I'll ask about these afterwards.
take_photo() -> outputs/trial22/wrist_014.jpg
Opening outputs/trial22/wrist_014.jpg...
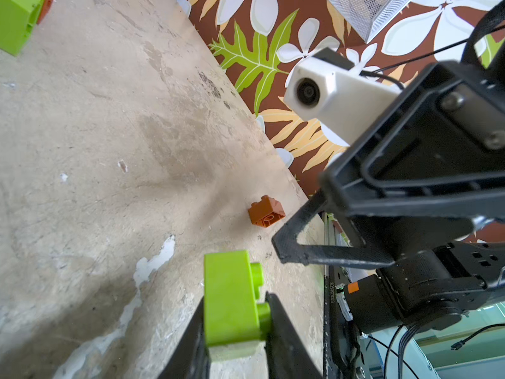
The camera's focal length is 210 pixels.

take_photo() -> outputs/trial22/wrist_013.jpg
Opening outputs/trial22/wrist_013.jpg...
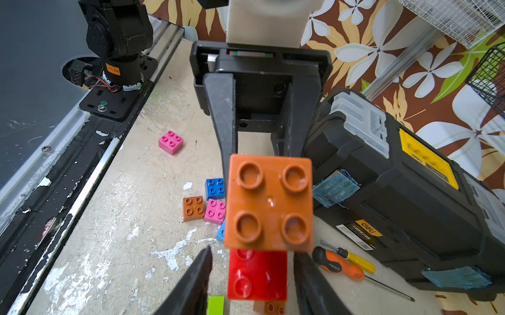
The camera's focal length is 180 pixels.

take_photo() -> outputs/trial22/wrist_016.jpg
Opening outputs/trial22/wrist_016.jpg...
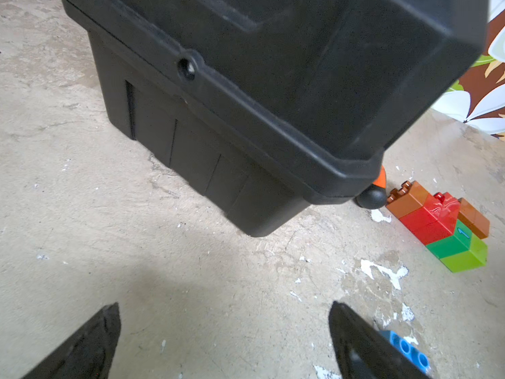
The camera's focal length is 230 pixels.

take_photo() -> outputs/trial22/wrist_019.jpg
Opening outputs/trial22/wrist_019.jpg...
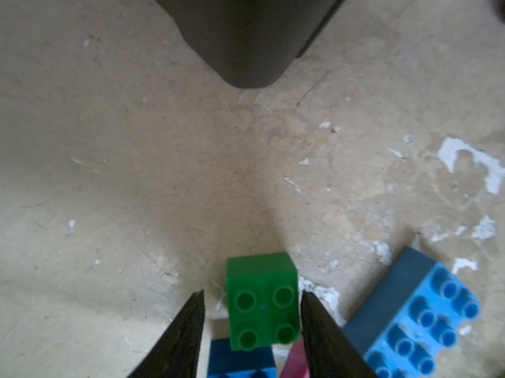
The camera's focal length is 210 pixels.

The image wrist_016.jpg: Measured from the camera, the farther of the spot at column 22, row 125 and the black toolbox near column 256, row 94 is the spot at column 22, row 125.
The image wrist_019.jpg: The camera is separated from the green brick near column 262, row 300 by 0.091 meters.
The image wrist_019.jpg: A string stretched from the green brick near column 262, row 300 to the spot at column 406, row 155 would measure 0.101 meters.
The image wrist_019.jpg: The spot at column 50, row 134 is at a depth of 0.095 meters.
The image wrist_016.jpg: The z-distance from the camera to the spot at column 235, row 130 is 0.115 meters.
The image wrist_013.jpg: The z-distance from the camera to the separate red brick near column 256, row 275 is 0.088 meters.
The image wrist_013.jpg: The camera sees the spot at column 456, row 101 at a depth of 0.483 meters.
